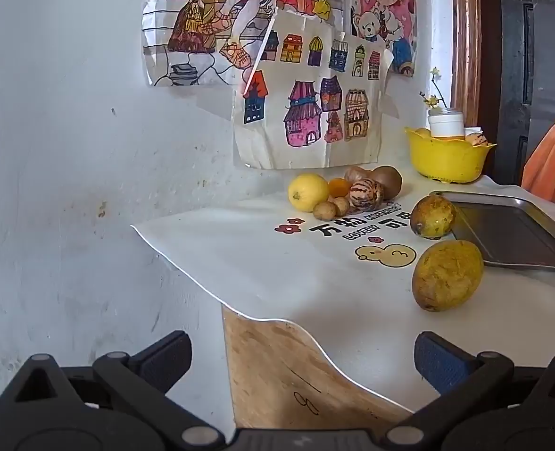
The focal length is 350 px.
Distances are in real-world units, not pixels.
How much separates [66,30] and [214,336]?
0.520 metres

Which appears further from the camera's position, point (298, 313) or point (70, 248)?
point (70, 248)

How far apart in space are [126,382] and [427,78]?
36.71 inches

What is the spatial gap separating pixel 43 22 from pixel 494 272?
57.9 cm

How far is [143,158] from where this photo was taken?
42.7 cm

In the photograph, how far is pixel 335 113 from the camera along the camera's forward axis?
616mm

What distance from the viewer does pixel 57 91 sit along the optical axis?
12.91 inches

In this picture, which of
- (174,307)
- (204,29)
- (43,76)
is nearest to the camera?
(43,76)

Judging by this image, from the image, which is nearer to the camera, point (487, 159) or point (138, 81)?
point (138, 81)

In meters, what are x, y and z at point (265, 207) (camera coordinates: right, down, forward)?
(-0.017, -0.026, 0.507)

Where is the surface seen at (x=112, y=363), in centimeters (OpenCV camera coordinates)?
(-4.7, 3.8, 8.5)

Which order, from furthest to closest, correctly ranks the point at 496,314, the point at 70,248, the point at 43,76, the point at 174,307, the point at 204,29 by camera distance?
1. the point at 174,307
2. the point at 204,29
3. the point at 70,248
4. the point at 43,76
5. the point at 496,314

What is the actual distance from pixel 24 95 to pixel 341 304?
0.405 meters

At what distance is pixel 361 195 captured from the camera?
1.598ft

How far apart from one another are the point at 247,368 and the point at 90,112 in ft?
1.493

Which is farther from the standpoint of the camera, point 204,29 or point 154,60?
point 204,29

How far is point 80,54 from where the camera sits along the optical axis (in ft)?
1.085

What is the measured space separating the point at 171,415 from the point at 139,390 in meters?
0.014

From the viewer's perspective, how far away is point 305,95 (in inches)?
22.16

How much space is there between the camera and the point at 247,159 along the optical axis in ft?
1.662

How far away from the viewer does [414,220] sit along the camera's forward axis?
0.394 m

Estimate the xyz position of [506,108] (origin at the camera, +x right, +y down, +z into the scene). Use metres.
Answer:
(0.681, -0.369, 0.849)

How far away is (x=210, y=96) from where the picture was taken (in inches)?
18.20
